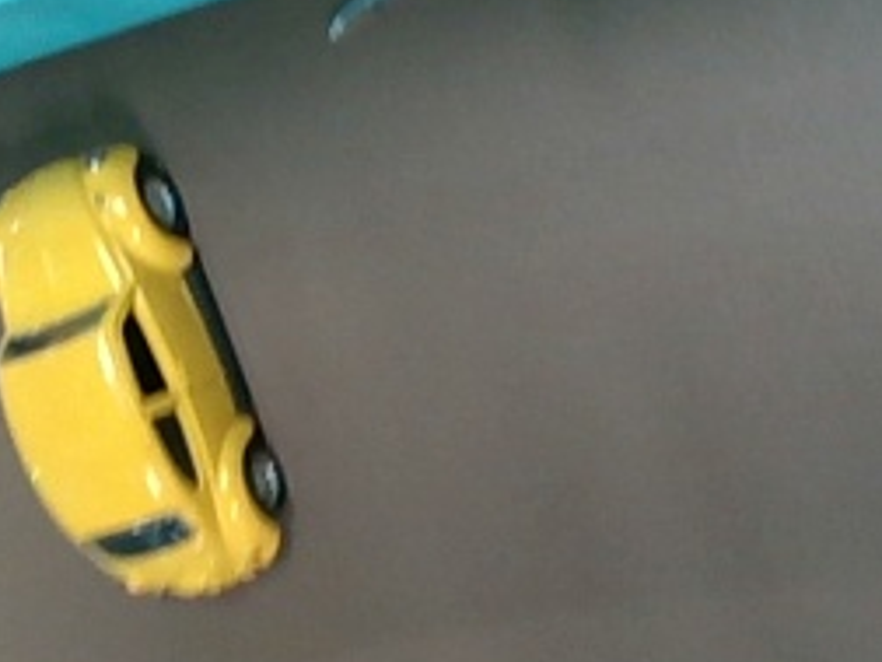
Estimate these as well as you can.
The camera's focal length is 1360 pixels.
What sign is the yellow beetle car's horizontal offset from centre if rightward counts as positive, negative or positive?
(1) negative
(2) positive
1
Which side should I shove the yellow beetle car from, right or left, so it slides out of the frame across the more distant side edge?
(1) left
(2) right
1
